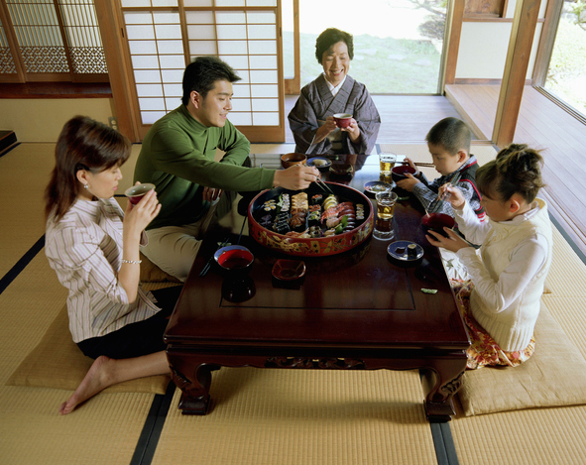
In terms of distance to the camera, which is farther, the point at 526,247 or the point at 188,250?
the point at 188,250

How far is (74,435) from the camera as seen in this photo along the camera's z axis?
6.25ft

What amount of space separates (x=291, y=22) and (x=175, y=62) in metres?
4.95

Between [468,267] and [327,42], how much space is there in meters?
2.08

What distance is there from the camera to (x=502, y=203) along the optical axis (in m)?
1.75

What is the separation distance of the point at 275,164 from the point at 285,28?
7745 mm

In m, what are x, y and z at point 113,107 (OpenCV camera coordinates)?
(-2.04, -1.42, 5.12)

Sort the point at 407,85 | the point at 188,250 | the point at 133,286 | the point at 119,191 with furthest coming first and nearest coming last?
the point at 407,85
the point at 119,191
the point at 188,250
the point at 133,286

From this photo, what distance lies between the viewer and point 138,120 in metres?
5.14

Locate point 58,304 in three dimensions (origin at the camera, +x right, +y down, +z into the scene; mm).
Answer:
(-1387, 427, 2686)

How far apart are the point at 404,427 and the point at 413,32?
10569mm

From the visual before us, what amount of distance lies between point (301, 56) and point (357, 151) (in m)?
7.23

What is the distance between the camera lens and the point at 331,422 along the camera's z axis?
6.33 feet

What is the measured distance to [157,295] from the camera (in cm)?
230

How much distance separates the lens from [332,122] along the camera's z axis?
9.79 ft

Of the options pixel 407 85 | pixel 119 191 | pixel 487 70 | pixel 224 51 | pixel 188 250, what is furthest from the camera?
pixel 407 85

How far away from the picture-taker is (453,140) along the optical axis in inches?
88.0

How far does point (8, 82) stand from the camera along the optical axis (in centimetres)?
565

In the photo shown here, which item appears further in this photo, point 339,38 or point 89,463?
point 339,38

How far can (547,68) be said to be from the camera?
6.92 m

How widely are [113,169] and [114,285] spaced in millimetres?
476

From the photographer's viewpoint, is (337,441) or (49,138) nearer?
(337,441)

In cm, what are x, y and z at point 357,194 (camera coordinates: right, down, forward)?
(33, -20, 230)
